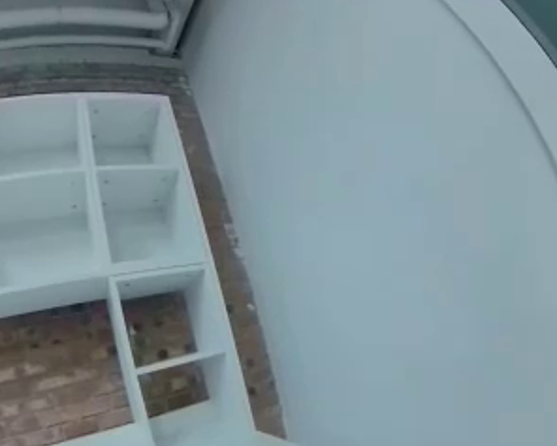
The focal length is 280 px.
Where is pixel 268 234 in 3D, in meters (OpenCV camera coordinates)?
(-0.037, 0.040, 1.068)

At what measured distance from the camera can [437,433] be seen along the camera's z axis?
0.543m

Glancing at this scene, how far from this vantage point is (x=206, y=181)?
1288 millimetres

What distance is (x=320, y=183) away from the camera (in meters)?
0.884

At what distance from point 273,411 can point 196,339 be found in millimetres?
466

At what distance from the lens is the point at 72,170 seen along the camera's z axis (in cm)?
67.9

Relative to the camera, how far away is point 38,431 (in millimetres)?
486

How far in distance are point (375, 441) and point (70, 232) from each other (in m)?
1.160

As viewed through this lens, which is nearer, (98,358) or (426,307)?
(426,307)

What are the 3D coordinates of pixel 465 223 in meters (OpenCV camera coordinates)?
(0.387, -0.020, 0.581)

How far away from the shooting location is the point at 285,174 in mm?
998

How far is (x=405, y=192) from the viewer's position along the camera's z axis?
0.687 m

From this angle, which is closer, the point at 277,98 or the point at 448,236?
the point at 448,236

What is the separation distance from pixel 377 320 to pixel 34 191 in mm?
1010

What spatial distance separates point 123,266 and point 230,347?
1.175 ft

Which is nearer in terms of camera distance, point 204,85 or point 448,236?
point 448,236

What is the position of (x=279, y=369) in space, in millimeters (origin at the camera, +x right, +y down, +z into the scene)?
(22, 554, 1001)

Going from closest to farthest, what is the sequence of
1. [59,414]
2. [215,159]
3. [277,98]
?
[59,414], [277,98], [215,159]

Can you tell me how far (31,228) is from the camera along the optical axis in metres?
0.717

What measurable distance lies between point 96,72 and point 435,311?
5.538 feet

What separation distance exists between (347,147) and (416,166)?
0.204 meters

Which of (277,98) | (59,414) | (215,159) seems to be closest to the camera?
(59,414)

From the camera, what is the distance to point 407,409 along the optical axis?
2.024 ft
